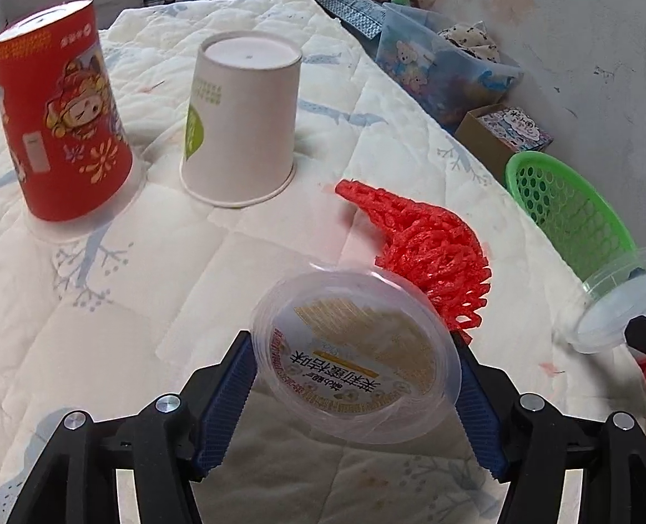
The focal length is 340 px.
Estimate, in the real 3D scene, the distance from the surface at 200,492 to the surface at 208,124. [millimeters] 162 millimeters
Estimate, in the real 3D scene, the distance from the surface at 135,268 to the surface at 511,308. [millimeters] 220 millimeters
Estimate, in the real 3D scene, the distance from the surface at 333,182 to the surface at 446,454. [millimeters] 174 millimeters
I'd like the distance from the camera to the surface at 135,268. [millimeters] 155 millimeters
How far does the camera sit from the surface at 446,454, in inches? 5.3 inches
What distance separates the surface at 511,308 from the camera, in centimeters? 19.3 centimeters
